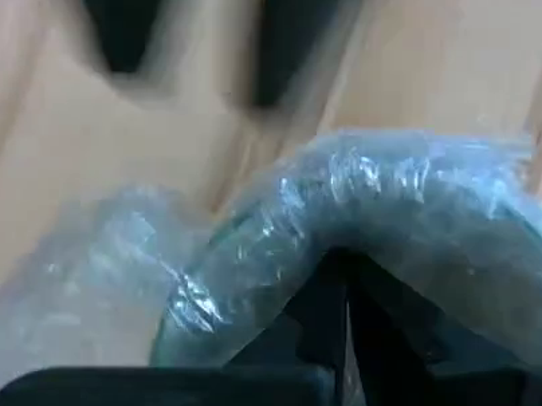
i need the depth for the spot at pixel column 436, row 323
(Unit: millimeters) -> Roughly 67 mm.
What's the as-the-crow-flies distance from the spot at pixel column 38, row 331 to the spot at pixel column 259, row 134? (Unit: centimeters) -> Roughly 10.2 cm in a straight line.
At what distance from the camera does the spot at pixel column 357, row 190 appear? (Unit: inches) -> It's about 4.0 in away.
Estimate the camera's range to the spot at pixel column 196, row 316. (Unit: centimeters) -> 10.7 cm from the camera.
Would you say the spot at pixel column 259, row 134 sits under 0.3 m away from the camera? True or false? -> True
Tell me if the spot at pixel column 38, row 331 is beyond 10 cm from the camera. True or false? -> True
